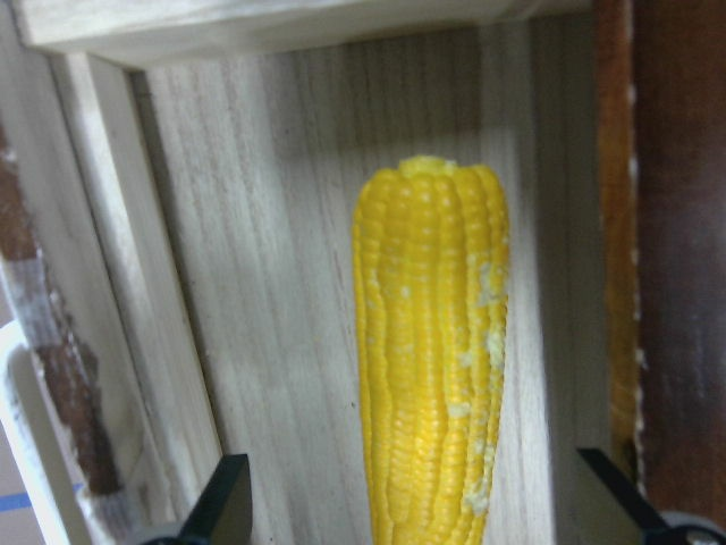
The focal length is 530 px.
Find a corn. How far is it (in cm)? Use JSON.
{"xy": [429, 224], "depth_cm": 12.3}
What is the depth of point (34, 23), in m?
0.130
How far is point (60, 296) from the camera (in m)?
0.130
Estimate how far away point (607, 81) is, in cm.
12.7
